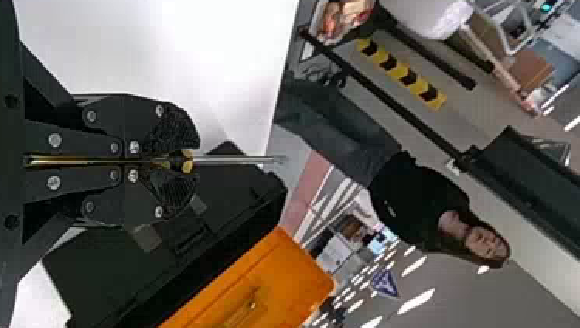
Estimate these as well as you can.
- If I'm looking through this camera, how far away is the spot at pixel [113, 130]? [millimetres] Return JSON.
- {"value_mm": 132}
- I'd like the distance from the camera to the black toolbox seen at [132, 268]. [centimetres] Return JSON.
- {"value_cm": 47.5}
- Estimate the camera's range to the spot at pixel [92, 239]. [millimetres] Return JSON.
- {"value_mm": 496}
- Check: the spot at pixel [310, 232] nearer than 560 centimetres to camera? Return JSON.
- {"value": false}
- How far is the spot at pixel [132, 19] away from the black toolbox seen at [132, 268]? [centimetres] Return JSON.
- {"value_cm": 32.8}
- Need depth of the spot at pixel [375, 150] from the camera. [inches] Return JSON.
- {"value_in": 70.7}
